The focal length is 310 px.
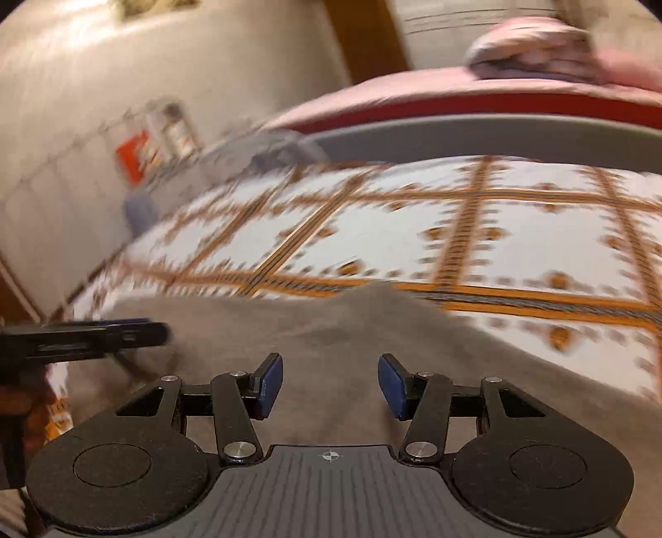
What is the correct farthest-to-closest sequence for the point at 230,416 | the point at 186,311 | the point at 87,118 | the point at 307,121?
the point at 87,118 > the point at 307,121 > the point at 186,311 > the point at 230,416

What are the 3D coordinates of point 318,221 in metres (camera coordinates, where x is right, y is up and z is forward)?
(-0.011, 0.075, 0.350)

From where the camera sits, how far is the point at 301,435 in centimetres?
14.9

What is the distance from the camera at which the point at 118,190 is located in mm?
1722

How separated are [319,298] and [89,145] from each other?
2276 millimetres

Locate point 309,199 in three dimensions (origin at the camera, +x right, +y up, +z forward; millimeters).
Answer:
(-27, 122, 419)

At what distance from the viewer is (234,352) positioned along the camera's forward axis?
22.3 centimetres

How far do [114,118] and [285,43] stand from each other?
223.4 cm

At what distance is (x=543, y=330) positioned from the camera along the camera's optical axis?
0.149 m

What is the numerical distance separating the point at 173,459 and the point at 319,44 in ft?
14.738

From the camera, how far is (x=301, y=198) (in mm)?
429

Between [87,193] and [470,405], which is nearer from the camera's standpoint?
[470,405]

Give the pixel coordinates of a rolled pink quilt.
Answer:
(534,50)

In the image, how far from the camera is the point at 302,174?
530mm

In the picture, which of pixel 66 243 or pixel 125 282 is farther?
pixel 66 243

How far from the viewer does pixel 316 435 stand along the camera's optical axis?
0.145m

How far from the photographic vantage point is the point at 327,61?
3.325 m

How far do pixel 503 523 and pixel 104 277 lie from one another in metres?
0.682
